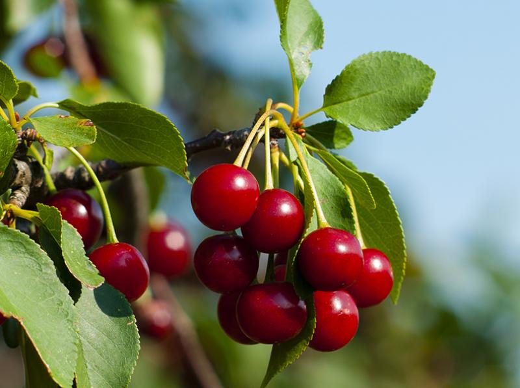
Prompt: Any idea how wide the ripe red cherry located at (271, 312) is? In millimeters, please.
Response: 19 mm

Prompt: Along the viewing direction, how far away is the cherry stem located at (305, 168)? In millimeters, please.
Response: 302 mm

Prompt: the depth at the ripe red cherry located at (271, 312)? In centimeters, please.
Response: 29.3 cm

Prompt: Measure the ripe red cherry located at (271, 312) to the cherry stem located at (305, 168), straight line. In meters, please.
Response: 0.041 m

